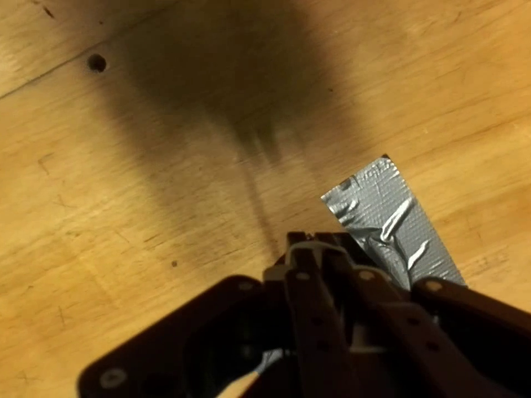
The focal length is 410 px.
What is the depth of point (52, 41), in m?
0.219
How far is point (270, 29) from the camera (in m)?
0.222
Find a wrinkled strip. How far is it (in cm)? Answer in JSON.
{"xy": [371, 202], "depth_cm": 26.4}
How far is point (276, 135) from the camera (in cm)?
24.5
